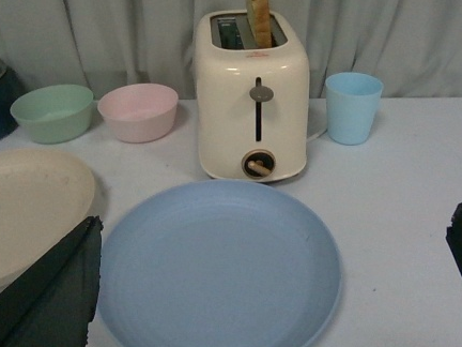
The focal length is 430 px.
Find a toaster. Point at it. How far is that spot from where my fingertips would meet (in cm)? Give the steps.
Where the fingertips would meet: pixel (257, 218), depth ≈ 10.0 cm
Toaster: pixel (250, 119), depth ≈ 47.2 cm
Ahead = object depth − fingertip depth = 47.2 − 10.0 = 37.2 cm
Right of the fingertips ≈ 2.2 cm
Down from the fingertips ≈ -2.6 cm
Total distance = √(ahead² + right² + down²) = √(37.2² + 2.2² + (-2.6)²) = 37.4 cm
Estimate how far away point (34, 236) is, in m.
0.453
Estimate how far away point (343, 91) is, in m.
0.622
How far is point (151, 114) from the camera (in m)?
0.677
